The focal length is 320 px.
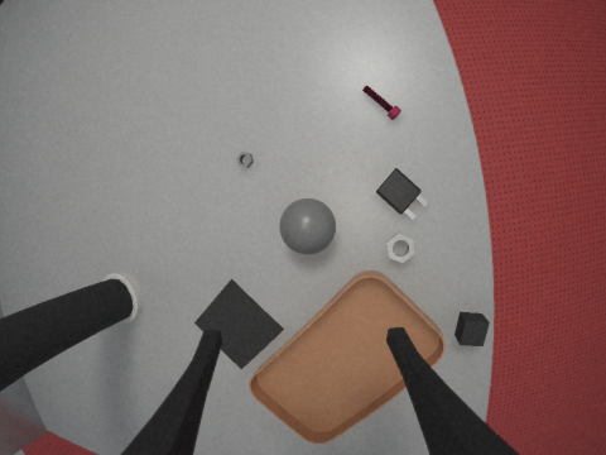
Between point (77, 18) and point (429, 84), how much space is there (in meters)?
0.720

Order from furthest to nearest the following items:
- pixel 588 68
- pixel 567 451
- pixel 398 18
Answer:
pixel 567 451 → pixel 588 68 → pixel 398 18

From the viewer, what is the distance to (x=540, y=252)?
1060 mm

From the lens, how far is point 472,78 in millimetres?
1059

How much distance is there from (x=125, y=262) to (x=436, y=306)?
487mm

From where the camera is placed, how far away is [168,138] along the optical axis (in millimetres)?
448

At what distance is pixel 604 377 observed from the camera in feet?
3.266

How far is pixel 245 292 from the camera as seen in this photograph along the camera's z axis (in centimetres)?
44.2

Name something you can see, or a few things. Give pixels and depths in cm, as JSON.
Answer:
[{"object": "nut", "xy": [407, 253], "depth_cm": 37.6}, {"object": "bolt", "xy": [383, 103], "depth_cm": 36.7}, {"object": "plug", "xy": [400, 192], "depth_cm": 37.3}, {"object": "ball", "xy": [307, 226], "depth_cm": 34.7}, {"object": "tray", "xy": [344, 359], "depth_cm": 41.8}, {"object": "tile", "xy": [239, 324], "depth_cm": 44.7}]

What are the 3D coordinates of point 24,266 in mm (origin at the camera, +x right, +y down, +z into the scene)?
(-677, 96, 576)

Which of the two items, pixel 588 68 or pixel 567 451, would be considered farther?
pixel 567 451

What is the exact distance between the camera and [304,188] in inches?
16.18

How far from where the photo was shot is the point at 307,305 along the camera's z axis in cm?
42.5

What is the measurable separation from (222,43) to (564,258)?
1.416 m

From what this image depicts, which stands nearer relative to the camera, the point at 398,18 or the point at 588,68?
the point at 398,18

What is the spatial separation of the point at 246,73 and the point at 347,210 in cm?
23.5

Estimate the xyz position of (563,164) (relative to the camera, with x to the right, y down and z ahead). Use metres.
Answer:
(1.069, -0.251, 1.003)

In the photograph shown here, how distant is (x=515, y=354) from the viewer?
3.646ft
